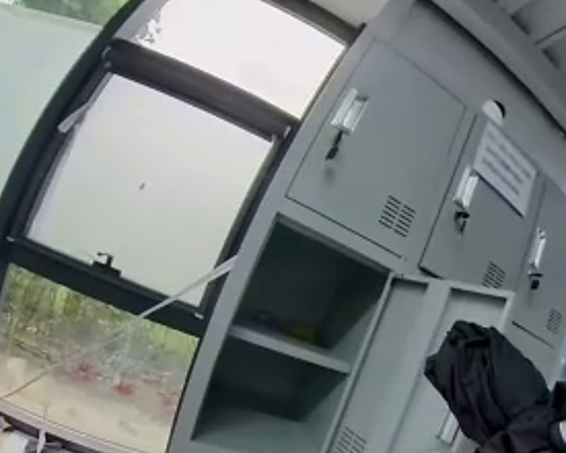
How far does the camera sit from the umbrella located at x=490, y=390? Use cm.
The depth is 16.8 cm.
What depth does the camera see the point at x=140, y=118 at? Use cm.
Roughly 129.7 cm from the viewpoint.
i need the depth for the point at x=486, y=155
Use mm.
Around 643 mm.
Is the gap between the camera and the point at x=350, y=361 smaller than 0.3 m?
no
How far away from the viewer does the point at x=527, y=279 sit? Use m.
I'd say 0.617 m.
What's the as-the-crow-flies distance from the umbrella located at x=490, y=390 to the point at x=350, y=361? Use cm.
It's about 45.9 cm.
